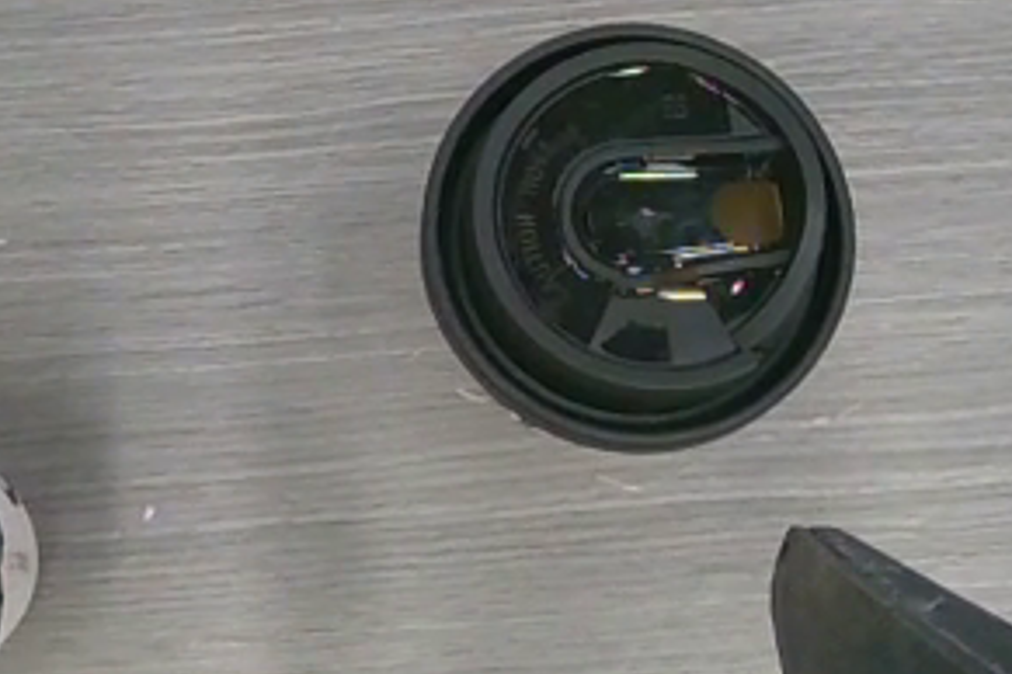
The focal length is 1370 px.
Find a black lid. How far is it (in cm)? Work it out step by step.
Pixel: (634, 210)
Edge pixels: (426, 236), (850, 236)
Span in pixels = 850 - 426 = 424 px
Physical span: about 8.6 cm
Distance from the camera = focal length * physical span / span in pixels = 1370 * 8.6 / 424 = 27.8 cm
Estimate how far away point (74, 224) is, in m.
0.395
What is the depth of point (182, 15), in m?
0.405
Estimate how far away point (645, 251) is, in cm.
26.7
